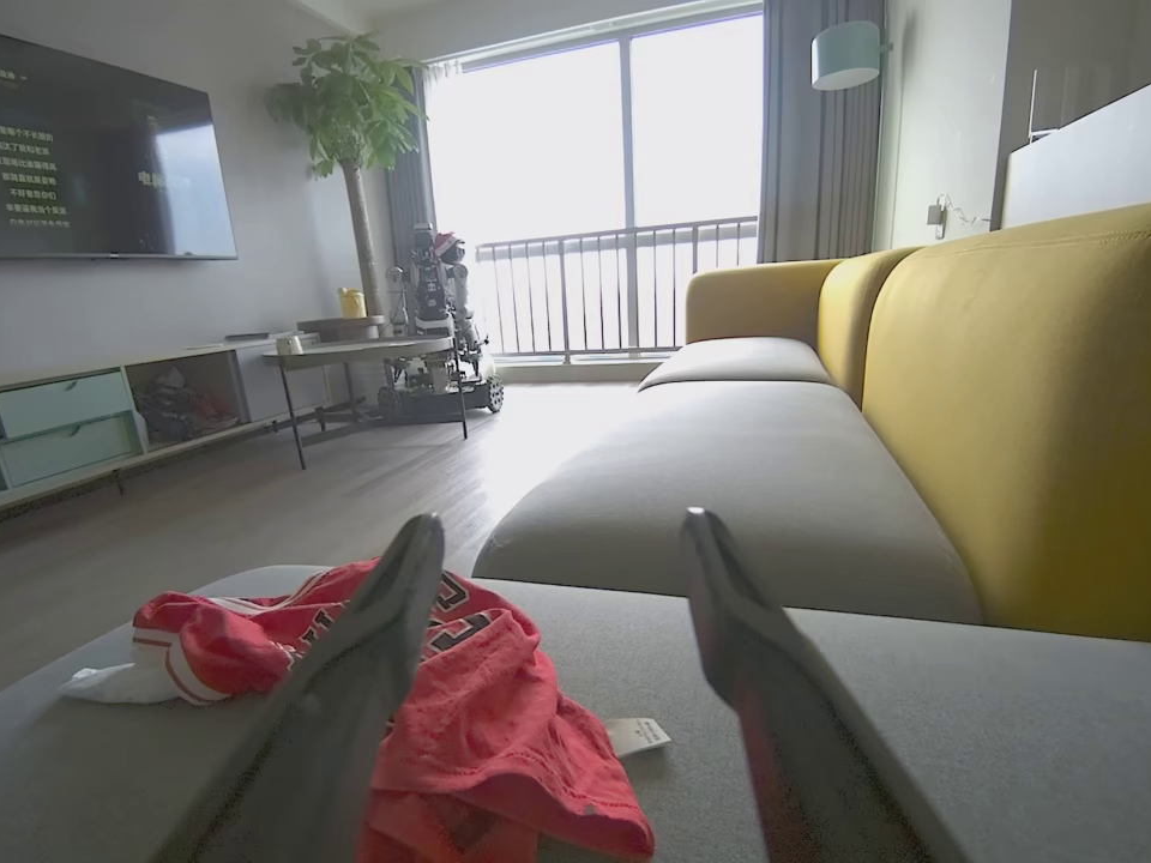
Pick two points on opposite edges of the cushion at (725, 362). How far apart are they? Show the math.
Physical size ≈ 47.7 cm
Endpoints: (664, 364), (818, 359)
Size in the image = √((818 − 664)² + (364 − 359)²) = 154 px
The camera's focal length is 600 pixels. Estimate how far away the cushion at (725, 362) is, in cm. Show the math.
Depth = focal length × physical size / size in the image = 600 × 47.7 / 154 = 185.8 cm
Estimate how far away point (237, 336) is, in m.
2.74
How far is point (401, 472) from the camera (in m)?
2.15
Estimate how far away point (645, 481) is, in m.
0.83
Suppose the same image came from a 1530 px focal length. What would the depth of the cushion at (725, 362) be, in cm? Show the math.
Depth = focal length × physical size / size in the image = 1530 × 47.7 / 154 = 473.9 cm
